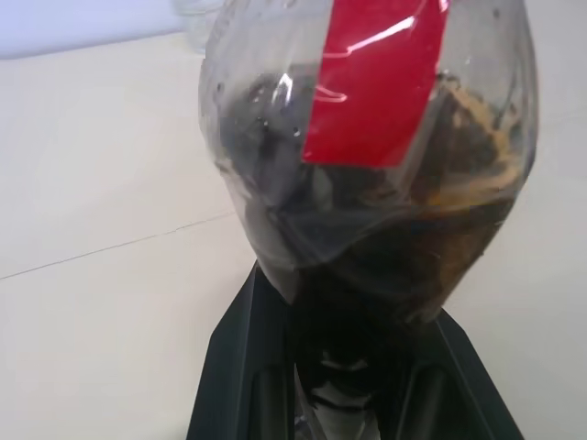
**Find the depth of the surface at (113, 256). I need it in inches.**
It's roughly 8 in from the lens.

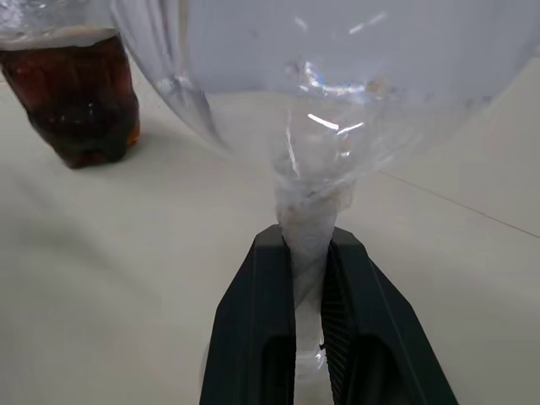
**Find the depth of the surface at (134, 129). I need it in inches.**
It's roughly 10 in from the lens.

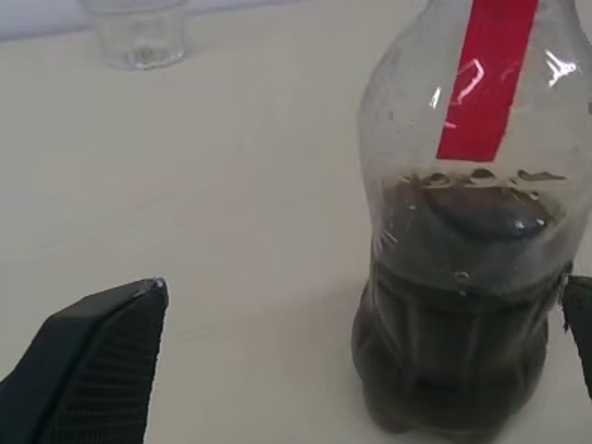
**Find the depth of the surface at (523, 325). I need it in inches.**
It's roughly 6 in from the lens.

